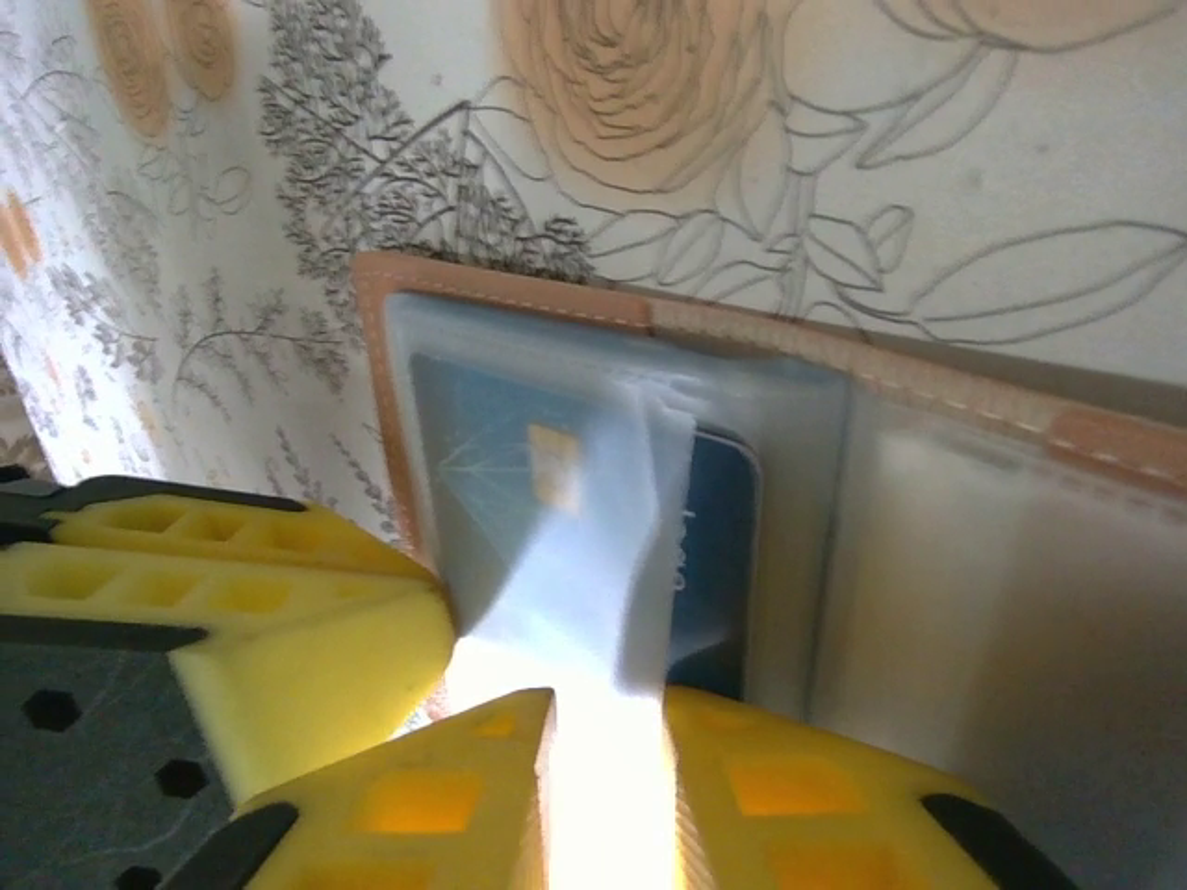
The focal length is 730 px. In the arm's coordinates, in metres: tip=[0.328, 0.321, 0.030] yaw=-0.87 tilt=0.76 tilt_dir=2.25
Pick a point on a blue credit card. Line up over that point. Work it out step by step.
Blue credit card: pixel (501, 436)
Where the gripper would land: (644, 690)
Offset right in the image ~ -0.025 m
Offset up in the image ~ 0.030 m
Image right, in the arm's axes = (cos(yaw), sin(yaw)) = (cos(-0.87), sin(-0.87)) = (0.645, -0.764)
Image up, in the arm's axes = (-sin(yaw), cos(yaw)) = (0.764, 0.645)
Move = offset right * image right + offset up * image up = -0.025 * (0.645, -0.764) + 0.030 * (0.764, 0.645) = (0.007, 0.038) m
Goal = tip + move = (0.328, 0.321) + (0.007, 0.038) = (0.335, 0.359) m
Distance to move = sqrt(0.007**2 + 0.038**2) = 0.039 m
Already lined up (within 0.02 m)? 0.039 >= 0.02, so no
